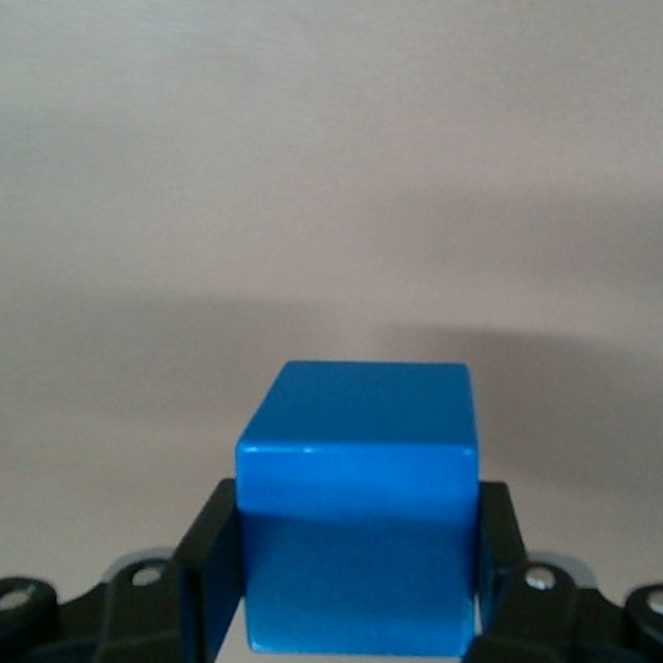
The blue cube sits 132mm from the camera.
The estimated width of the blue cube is 47mm.
